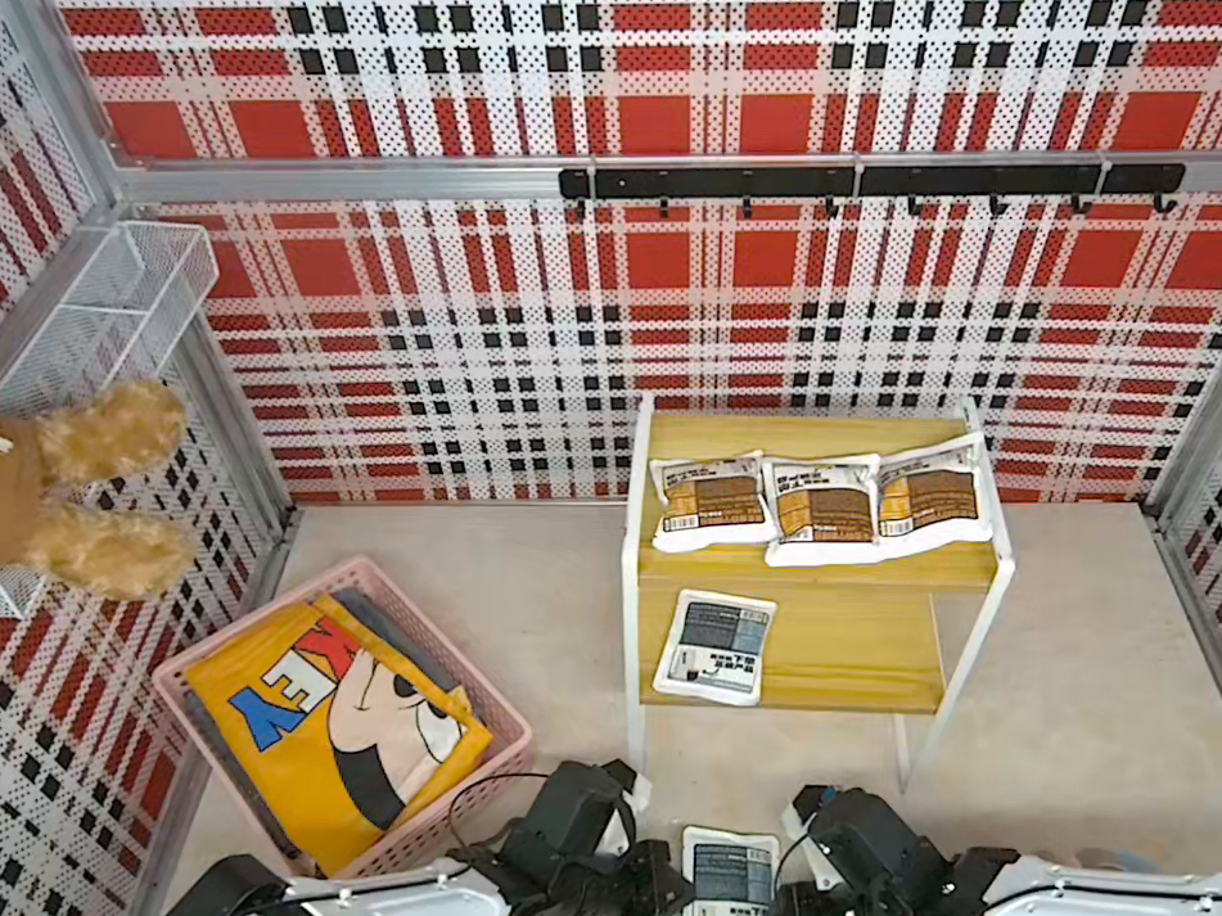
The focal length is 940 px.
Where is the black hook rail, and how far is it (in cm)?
(1159, 183), 90.6 cm
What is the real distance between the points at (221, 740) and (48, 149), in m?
0.56
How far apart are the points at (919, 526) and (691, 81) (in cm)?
47.3
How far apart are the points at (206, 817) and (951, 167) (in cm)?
99.0
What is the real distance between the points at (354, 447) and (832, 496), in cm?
73.1
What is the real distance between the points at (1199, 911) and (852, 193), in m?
0.70
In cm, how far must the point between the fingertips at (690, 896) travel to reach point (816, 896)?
14.2
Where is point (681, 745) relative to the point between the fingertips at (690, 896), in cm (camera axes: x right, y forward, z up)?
-0.9, 12.6, 12.1
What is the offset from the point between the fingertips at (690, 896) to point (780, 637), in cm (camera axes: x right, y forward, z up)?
8.8, 3.7, 24.1
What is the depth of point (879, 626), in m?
0.93
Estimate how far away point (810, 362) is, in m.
1.14
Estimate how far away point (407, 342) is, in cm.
109.2
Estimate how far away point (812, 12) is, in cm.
81.9
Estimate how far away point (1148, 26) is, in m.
0.84
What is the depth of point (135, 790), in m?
0.97
